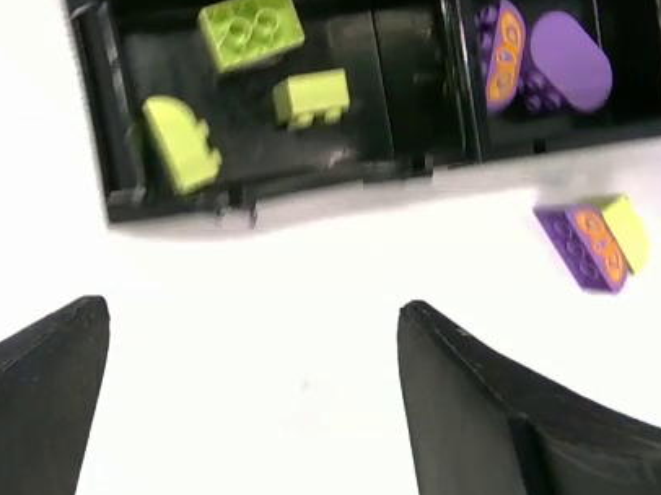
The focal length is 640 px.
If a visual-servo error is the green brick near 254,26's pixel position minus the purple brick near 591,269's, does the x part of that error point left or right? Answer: Left.
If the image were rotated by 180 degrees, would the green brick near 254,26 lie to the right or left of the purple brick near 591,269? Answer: Right.
